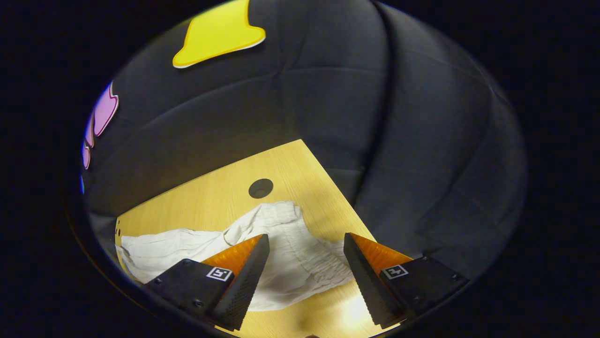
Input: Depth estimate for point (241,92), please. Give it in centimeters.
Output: 22.1
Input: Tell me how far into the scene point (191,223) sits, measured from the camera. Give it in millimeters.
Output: 224
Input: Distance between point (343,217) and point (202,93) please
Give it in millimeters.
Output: 325
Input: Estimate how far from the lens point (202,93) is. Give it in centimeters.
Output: 18.7
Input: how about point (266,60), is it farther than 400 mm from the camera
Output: no
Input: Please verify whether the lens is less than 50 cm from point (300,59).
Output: yes
